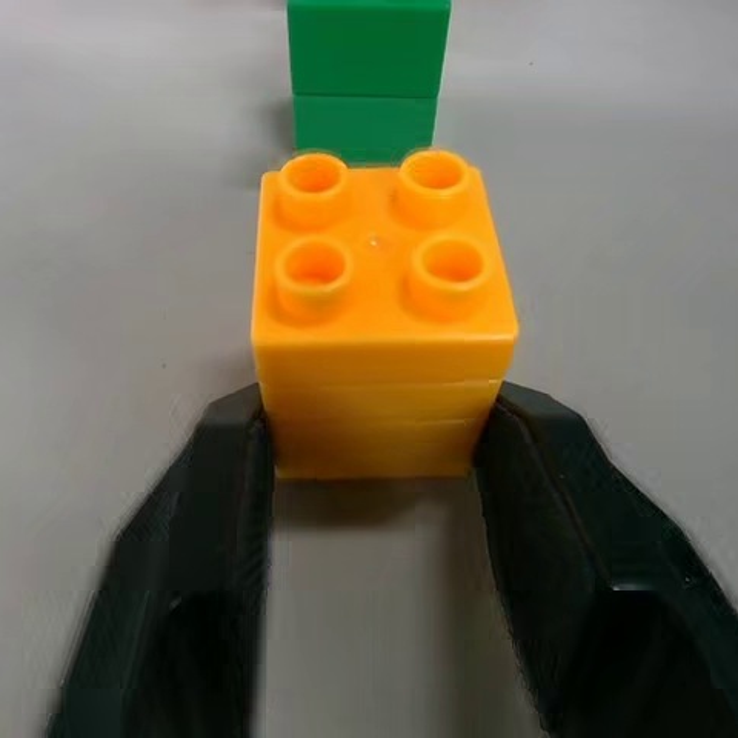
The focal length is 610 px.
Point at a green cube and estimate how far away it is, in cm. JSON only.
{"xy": [352, 46], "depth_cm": 11.7}
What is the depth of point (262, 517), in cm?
7.9
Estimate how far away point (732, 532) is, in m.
0.092
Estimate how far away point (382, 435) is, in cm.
9.4
